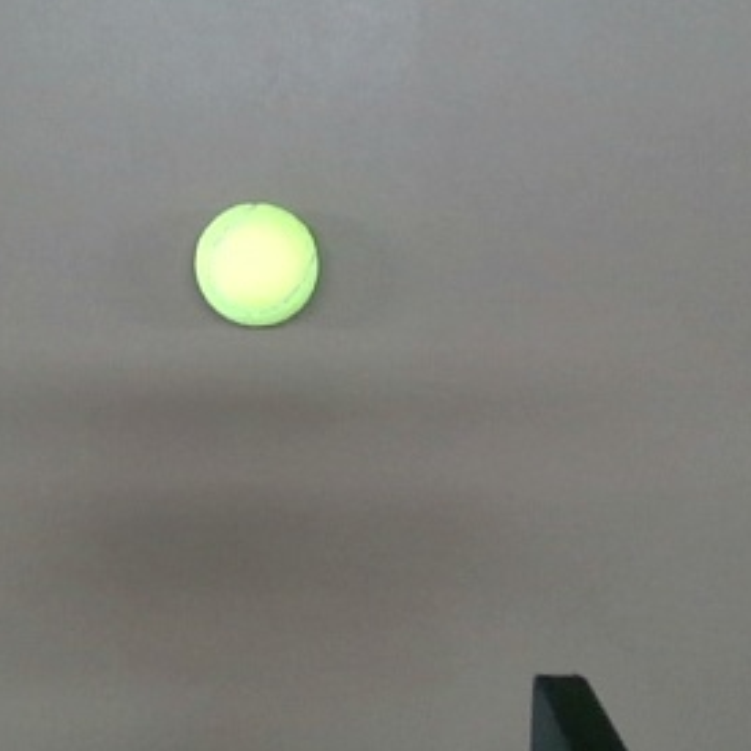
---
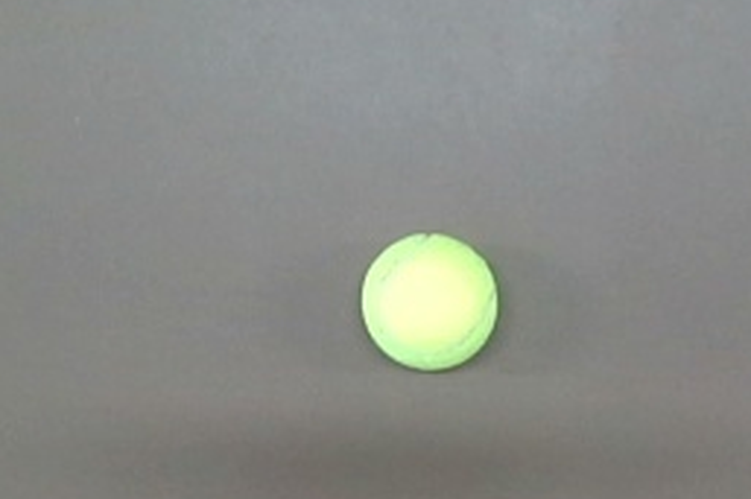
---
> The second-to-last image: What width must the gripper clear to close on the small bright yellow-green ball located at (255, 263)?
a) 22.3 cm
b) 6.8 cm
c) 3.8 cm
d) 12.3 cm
b
